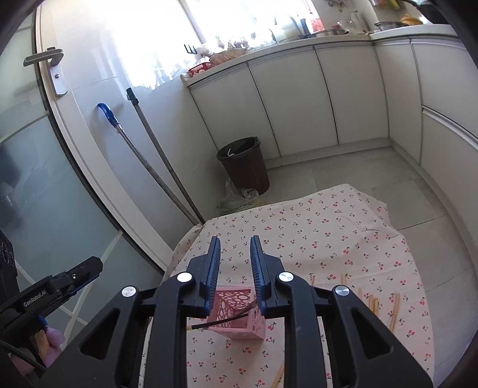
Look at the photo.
the dark bin, width
Answer in meters. Round it.
=> Approximately 0.22m
Which one is deeper in the image, the cherry-print cloth or the pink perforated holder?
=> The cherry-print cloth
Checking: how far is the dark bin from my camera right now, in meters? Round it.
=> Approximately 0.92m
